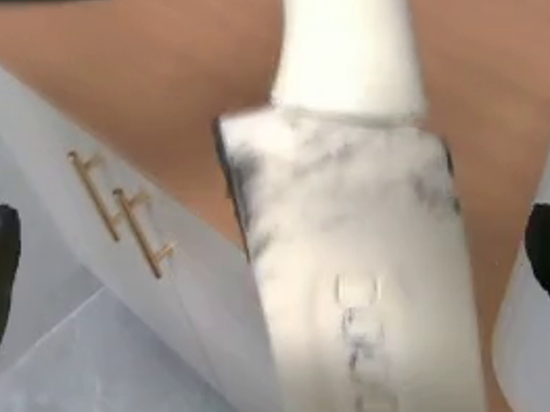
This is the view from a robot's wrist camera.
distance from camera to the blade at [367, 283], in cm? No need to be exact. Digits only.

18

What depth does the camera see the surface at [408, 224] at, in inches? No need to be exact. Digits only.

7

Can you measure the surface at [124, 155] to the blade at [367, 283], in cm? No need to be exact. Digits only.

46

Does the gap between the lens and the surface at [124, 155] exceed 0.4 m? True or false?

true

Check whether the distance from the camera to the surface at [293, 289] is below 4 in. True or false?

false

